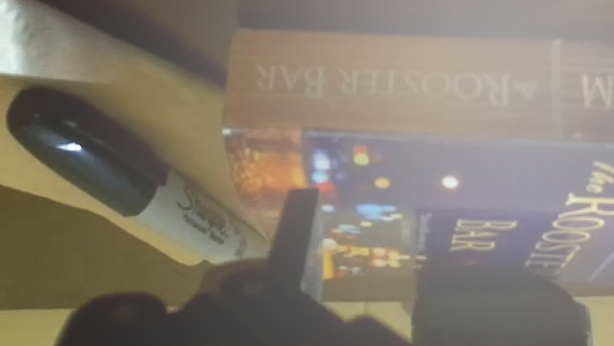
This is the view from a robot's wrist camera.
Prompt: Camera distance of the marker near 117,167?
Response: 21.5 centimeters.

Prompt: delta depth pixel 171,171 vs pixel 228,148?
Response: 6.8 centimeters.

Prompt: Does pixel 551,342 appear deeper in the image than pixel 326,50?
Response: Yes.

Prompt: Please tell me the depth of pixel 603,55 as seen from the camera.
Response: 15.5 centimeters.

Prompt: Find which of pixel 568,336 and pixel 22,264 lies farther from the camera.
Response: Pixel 22,264.

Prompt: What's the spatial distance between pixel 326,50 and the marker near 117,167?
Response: 8.2 centimeters.

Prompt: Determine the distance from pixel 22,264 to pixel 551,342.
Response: 27.0 centimeters.

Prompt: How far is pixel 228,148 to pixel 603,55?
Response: 8.9 centimeters.

